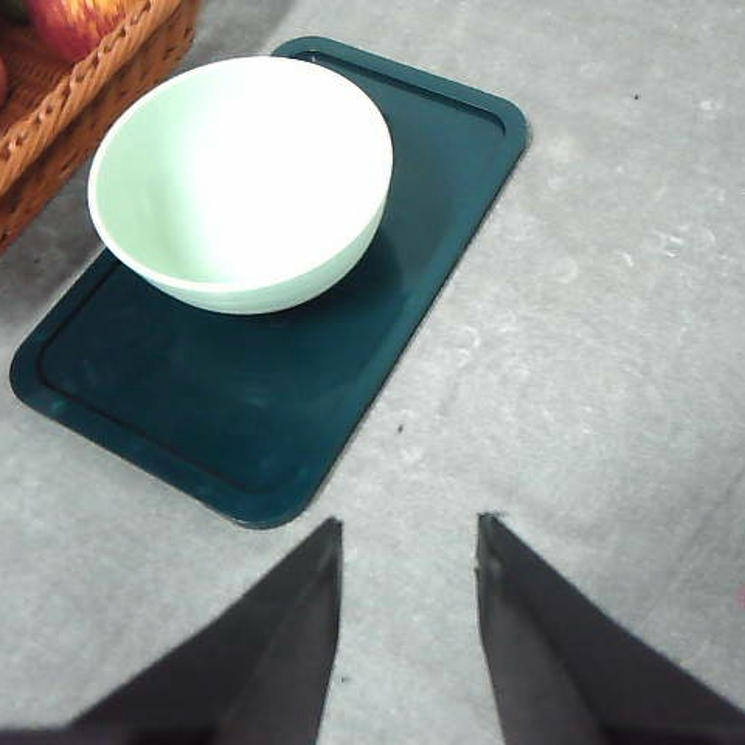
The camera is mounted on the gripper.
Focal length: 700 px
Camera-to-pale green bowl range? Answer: Close to 35.7 centimeters.
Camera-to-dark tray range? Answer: Close to 32.2 centimeters.
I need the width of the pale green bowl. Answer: That'd be about 12.9 centimeters.
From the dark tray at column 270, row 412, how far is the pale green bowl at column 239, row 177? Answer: I get 12.4 centimeters.
